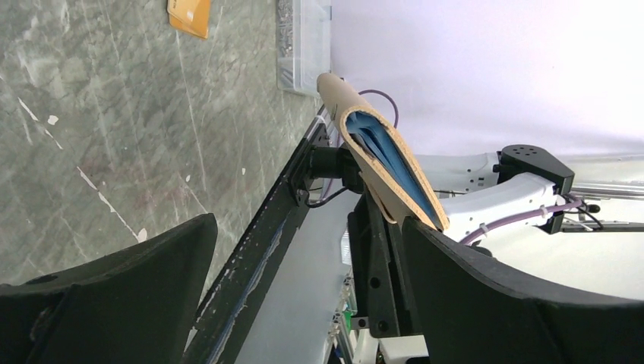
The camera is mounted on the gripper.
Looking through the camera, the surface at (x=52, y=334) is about 6.0 centimetres away.
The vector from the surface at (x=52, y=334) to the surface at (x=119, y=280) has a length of 2.0 centimetres.
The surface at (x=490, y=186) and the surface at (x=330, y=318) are 57.0 centimetres apart.
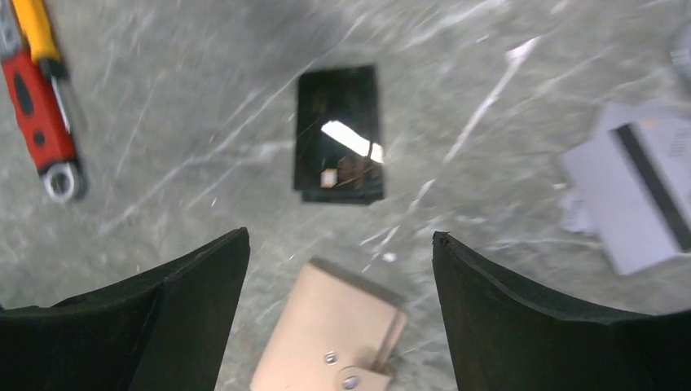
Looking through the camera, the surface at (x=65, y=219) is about 30.6 centimetres away.
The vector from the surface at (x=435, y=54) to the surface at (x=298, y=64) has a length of 10.0 centimetres.
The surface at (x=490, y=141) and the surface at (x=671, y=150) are 10.7 centimetres apart.
